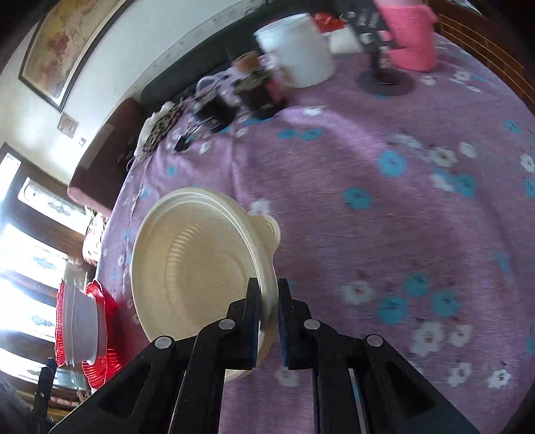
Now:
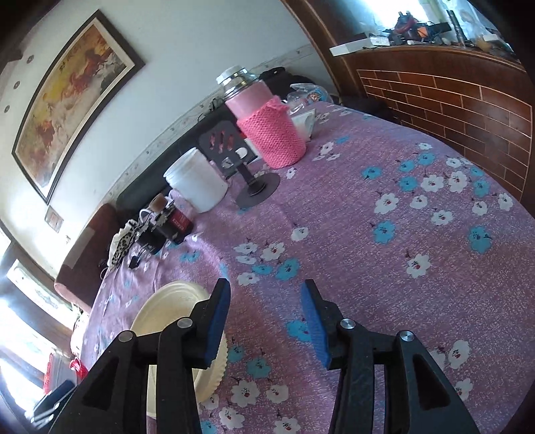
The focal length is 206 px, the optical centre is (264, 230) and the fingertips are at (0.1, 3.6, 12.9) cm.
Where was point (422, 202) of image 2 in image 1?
out of view
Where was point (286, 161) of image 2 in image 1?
[418, 66]
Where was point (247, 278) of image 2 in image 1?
[447, 183]
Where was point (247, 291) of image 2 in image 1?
[452, 200]
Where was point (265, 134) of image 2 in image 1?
[413, 31]
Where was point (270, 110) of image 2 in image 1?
[424, 12]
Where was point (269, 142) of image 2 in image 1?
[412, 40]
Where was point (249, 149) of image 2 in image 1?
[393, 36]
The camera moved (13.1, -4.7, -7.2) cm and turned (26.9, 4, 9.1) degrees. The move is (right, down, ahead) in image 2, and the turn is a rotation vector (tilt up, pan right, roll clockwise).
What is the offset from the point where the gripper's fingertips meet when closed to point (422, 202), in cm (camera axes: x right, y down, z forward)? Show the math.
Match in image 1: out of view, so can't triangulate
Depth ≈ 15.0 cm
Right of the camera ≈ 14.9 cm
Down from the camera ≈ -2.7 cm
From the fingertips = (right, down, depth) - fingertips = (14.9, -2.7, 15.0) - (0.1, 3.6, 12.9) = (14.8, -6.3, 2.1) cm
If I closed now, would that point be between the fingertips? no
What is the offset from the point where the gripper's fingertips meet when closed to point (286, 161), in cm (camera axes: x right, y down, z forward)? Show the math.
Match in image 1: (418, 66)
Lens distortion: too large to triangulate
Depth ≈ 31.9 cm
Right of the camera ≈ 3.6 cm
Down from the camera ≈ -11.2 cm
From the fingertips = (right, down, depth) - fingertips = (3.6, -11.2, 31.9) - (0.1, 3.6, 12.9) = (3.5, -14.8, 19.0) cm
If I closed now, would that point be between the fingertips? no
